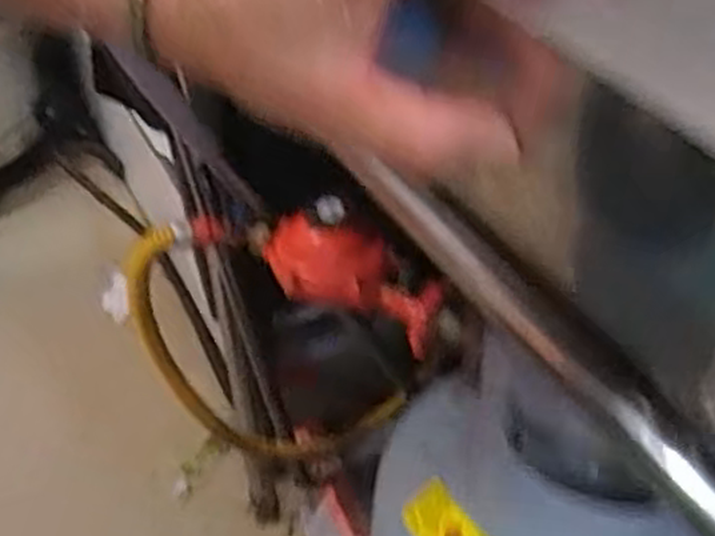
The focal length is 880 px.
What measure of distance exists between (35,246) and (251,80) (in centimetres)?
120.3

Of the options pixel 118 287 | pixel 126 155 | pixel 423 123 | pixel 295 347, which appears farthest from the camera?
pixel 126 155

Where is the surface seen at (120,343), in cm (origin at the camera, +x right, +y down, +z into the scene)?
(-35.3, 11.2, 130.9)

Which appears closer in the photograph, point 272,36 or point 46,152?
point 272,36

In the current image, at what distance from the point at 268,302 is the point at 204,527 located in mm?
342

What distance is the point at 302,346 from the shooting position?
1.055m

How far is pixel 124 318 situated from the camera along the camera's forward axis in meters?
1.317

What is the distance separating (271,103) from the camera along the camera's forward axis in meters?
0.278

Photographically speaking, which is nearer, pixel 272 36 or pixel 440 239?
pixel 272 36

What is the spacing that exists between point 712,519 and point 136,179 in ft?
4.246

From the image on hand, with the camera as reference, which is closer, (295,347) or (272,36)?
(272,36)

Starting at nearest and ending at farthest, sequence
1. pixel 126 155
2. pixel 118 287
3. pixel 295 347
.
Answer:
pixel 295 347
pixel 118 287
pixel 126 155

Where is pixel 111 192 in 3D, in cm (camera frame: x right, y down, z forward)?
(-40.6, -12.4, 145.3)

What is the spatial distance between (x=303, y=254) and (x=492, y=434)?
0.568 feet

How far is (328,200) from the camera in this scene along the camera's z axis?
59.4 cm

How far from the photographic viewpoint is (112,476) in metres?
1.247

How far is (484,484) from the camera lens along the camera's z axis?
0.552 m

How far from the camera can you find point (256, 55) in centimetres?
25.9

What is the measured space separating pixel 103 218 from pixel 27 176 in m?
0.168

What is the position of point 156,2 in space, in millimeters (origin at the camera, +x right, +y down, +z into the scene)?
(-61, -81, 271)

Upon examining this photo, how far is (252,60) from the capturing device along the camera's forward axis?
261mm

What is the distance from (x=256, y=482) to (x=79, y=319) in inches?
17.03

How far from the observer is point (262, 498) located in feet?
3.534
